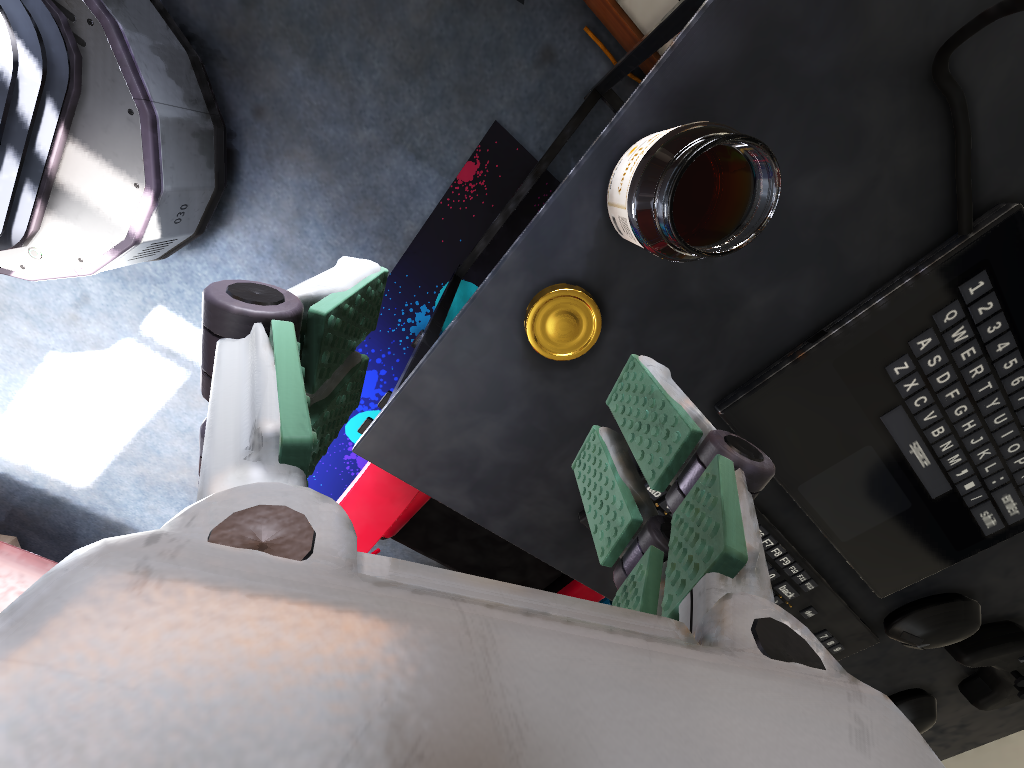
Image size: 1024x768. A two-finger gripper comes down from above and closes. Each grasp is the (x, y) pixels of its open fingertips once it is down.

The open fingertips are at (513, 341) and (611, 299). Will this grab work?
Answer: Yes

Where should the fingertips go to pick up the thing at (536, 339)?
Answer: [[515, 341], [609, 300]]

